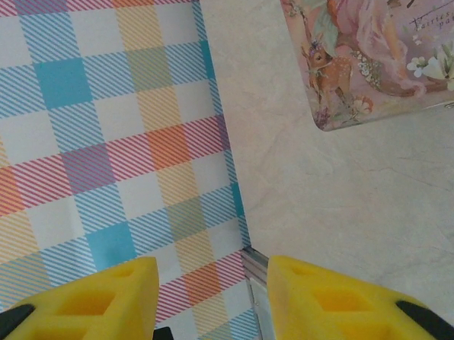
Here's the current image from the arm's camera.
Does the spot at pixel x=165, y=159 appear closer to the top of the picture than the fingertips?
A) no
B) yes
B) yes
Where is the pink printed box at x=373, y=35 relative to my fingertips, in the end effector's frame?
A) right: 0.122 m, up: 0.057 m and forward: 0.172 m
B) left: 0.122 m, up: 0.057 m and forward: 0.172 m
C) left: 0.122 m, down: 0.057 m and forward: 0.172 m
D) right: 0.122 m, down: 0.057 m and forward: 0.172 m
A) right: 0.122 m, up: 0.057 m and forward: 0.172 m
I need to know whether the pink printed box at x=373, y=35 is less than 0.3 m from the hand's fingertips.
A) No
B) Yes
B) Yes
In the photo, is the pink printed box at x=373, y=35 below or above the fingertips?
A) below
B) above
B) above
